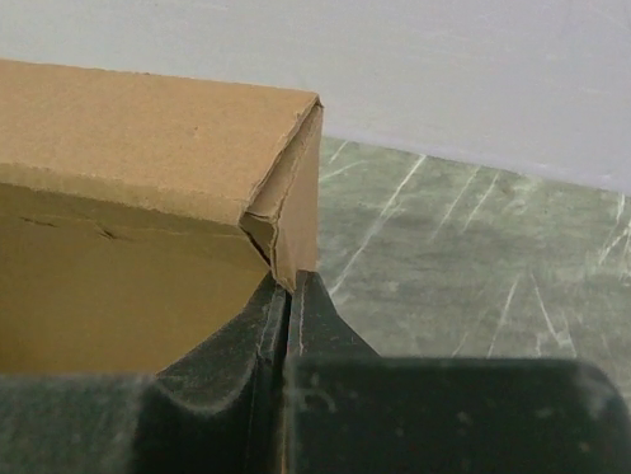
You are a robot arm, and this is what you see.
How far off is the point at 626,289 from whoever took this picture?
0.394 meters.
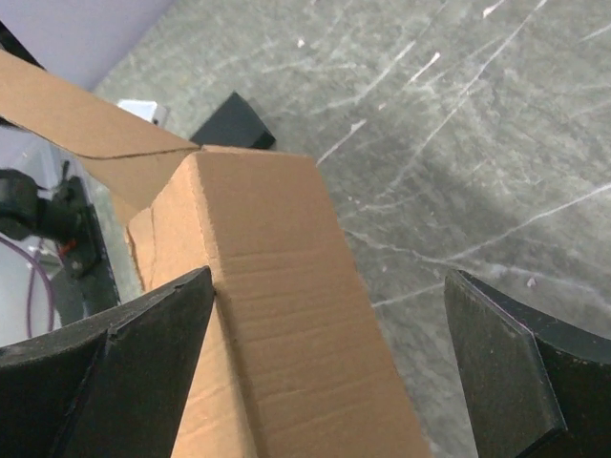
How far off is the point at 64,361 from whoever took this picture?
0.075 meters.
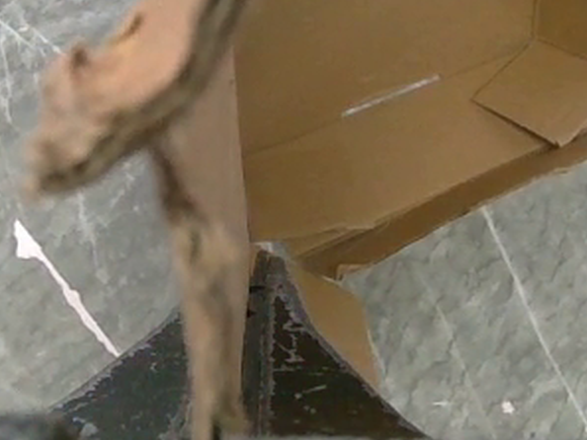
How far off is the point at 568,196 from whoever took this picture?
0.423 meters.
